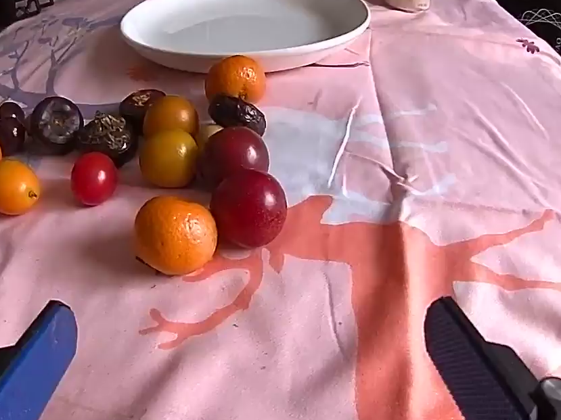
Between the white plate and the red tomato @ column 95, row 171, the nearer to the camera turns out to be the red tomato.
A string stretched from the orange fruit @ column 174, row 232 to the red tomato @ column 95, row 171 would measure 82mm.
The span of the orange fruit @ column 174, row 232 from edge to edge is 39mm.
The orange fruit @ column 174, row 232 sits 183mm from the camera.
